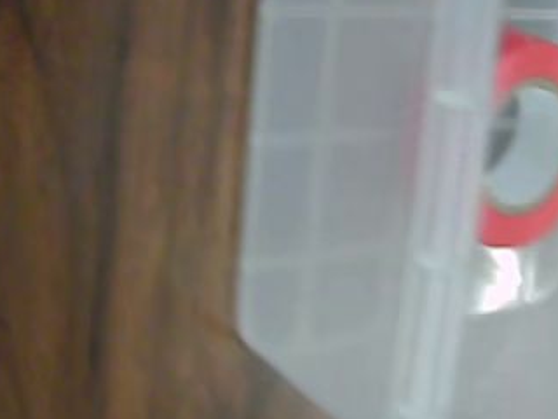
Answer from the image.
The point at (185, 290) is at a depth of nineteen centimetres.
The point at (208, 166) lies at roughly twenty centimetres from the camera.
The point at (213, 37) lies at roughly nineteen centimetres from the camera.
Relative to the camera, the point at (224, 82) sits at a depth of twenty centimetres.
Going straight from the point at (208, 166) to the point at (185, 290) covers six centimetres.
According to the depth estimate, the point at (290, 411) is twenty-two centimetres from the camera.
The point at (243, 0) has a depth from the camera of twenty centimetres.
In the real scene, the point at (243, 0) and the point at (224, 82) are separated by three centimetres, point to point.
